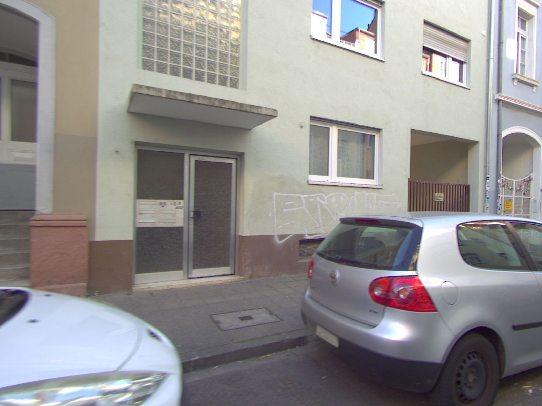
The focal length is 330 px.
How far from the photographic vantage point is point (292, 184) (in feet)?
21.0

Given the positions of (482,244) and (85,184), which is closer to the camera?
(482,244)

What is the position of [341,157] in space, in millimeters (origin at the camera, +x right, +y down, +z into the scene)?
(1577, -985, 7400)

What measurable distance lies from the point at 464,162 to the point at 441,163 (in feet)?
2.63

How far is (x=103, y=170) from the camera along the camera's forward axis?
492 centimetres

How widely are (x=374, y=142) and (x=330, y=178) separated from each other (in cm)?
152

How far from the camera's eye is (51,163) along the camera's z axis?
4648 millimetres

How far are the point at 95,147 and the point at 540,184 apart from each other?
508 inches

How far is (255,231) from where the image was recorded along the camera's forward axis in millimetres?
6054

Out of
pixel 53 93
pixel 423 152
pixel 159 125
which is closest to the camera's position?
pixel 53 93

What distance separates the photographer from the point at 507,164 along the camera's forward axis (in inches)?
461

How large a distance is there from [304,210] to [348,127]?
2.13 metres

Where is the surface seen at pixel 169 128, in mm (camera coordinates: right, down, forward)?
(-1591, -1124, 5352)

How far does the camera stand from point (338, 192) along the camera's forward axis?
6.88m

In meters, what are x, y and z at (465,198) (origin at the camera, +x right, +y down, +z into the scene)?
(5.62, -0.12, 9.34)

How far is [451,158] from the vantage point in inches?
399

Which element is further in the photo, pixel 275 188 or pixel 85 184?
pixel 275 188

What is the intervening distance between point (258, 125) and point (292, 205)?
1.55m

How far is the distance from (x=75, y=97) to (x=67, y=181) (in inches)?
45.1

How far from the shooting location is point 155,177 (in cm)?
564

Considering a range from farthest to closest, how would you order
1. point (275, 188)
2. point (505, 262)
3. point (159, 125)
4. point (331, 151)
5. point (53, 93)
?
1. point (331, 151)
2. point (275, 188)
3. point (159, 125)
4. point (53, 93)
5. point (505, 262)

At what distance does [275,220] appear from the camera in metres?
6.25

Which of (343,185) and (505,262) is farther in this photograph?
(343,185)
